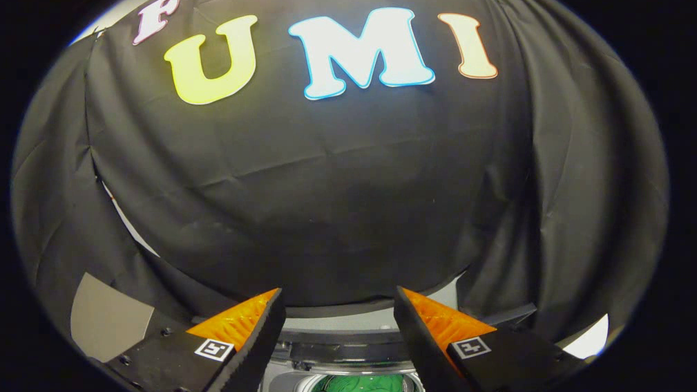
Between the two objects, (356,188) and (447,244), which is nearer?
(356,188)

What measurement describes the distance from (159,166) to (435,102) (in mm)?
914

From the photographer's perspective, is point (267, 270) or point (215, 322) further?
point (267, 270)

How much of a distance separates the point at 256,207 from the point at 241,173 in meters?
0.139

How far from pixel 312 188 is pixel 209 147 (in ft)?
1.164

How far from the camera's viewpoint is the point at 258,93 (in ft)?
1.729

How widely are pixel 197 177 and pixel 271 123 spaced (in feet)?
1.061

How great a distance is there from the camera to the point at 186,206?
0.658 meters

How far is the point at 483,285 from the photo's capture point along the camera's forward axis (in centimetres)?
84.4

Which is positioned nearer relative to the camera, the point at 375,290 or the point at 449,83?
the point at 449,83

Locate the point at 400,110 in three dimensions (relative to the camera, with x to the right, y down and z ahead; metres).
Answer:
(0.147, -0.273, 0.580)

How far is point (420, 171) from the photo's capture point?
2.215ft

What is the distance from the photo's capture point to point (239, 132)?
0.572m

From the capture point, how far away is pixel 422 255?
0.853 meters

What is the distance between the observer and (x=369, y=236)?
770mm

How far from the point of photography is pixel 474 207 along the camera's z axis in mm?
786

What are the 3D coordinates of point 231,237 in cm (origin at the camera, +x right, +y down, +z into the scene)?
(-42.8, 17.1, 73.9)
